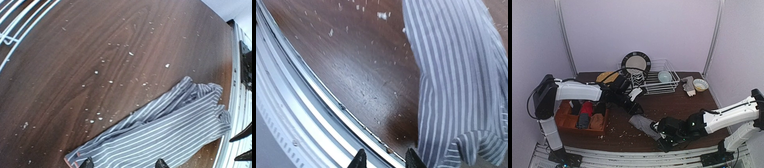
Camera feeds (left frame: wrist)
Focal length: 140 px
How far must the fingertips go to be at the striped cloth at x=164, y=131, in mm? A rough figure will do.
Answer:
109 mm
